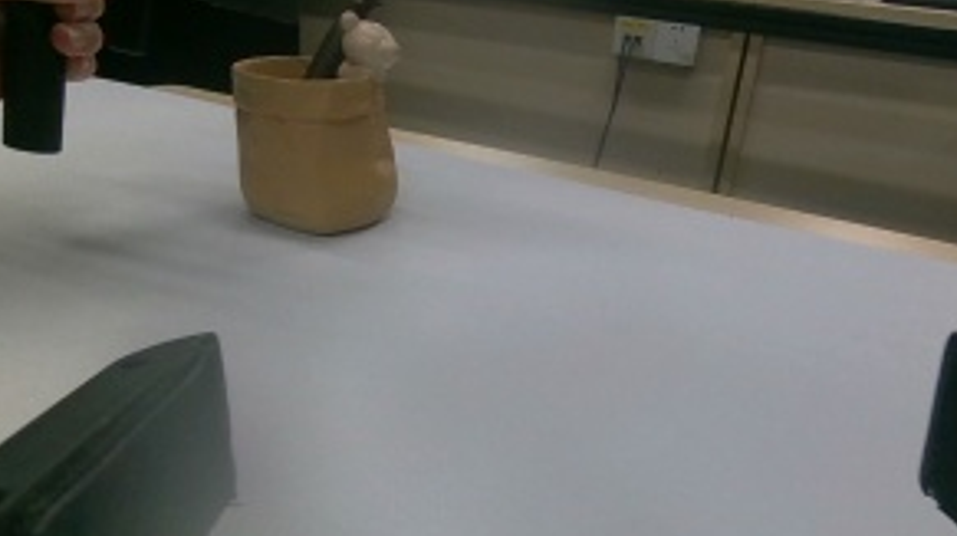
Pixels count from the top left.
1. How wide is the cup, so I know how far to open the claw?
About 7.5 centimetres.
